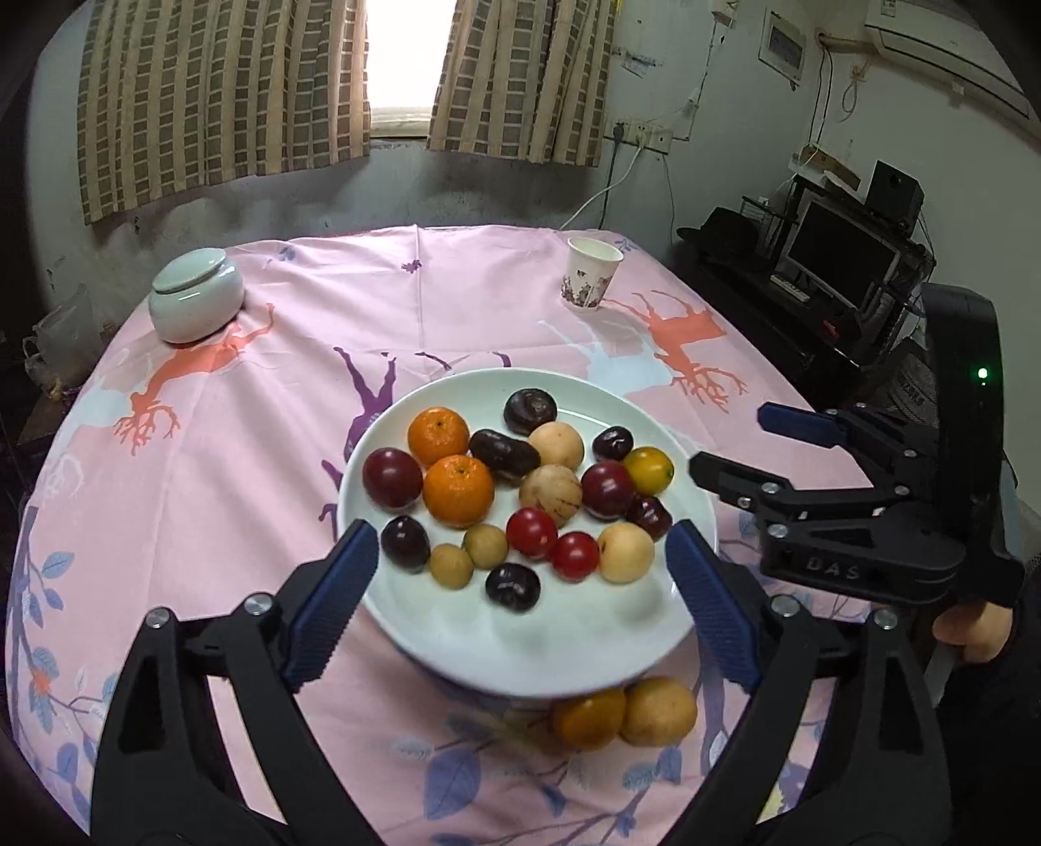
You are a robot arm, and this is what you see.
Query: Please tell me the depth of the white plate at (651, 638) as seen from the camera. Use a full sentence.
Result: The white plate at (651, 638) lies at roughly 20.2 cm from the camera.
Query: Ignore everything else; how wide is the paper cup at (591, 274)? Use a full sentence.
Result: Width-wise, the paper cup at (591, 274) comes in at 5.9 cm.
Query: Estimate the real-world distance between the desk at (456, 293) and the lidded jar at (196, 300). Use a full sentence.
Result: The estimated distance from the lidded jar at (196, 300) to the desk at (456, 293) is 33.0 cm.
Query: How far is the paper cup at (591, 274) from the white plate at (651, 638)? Use a full sentence.
Result: The segment joining the paper cup at (591, 274) and the white plate at (651, 638) has a length of 39.5 cm.
